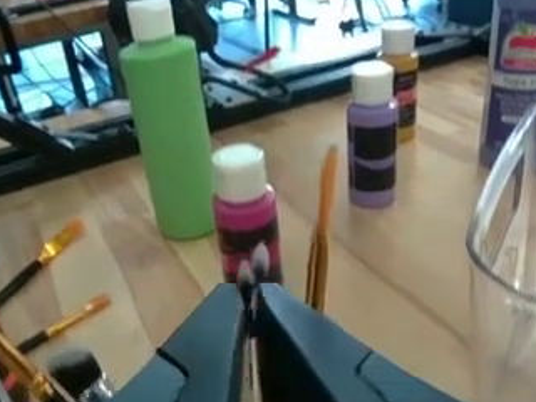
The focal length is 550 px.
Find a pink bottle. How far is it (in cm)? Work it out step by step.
Position in the image: (245, 200)
Edge pixels: (239, 144), (250, 259)
Size in pixels = √((250 - 239)² + (259 - 144)²) = 116 px
True size ≈ 6.1 cm
Depth = focal length × true size / size in pixels = 550 × 6.1 / 116 = 28.9 cm
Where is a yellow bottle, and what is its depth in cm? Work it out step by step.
Position in the image: (397, 30)
Edge pixels: (400, 20), (400, 141)
Size in pixels = 141 - 20 = 121 px
True size ≈ 9.9 cm
Depth = focal length × true size / size in pixels = 550 × 9.9 / 121 = 45.0 cm
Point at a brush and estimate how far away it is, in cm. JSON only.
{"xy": [69, 233], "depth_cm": 42.2}
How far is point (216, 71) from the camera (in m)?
0.596
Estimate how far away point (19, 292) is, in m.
0.372
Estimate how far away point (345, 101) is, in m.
0.575
